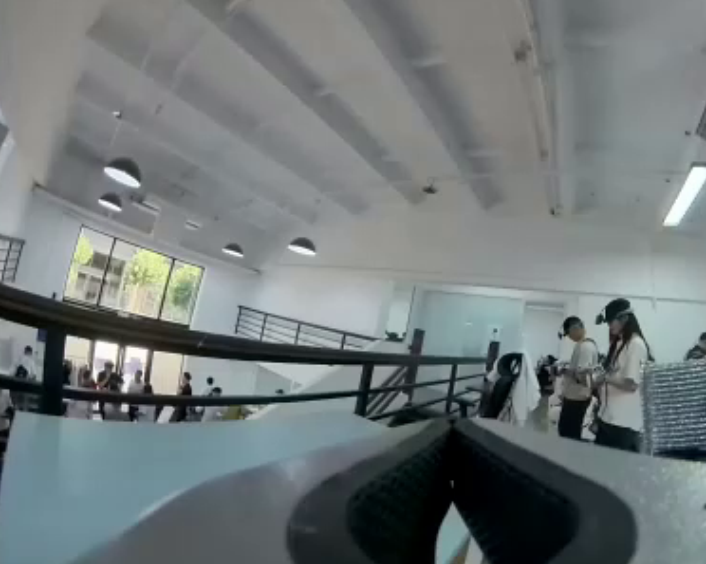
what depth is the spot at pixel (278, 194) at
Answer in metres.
6.180 m.

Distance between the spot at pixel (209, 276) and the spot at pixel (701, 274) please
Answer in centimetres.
About 1030.6 cm.

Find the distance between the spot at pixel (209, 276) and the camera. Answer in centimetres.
782.0 cm.

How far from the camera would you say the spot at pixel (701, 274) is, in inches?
Approximately 82.1 in.

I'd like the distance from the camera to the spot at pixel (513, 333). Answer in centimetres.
Roughly 477.7 cm from the viewpoint.

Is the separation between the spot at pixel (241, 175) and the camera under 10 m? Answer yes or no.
Yes.

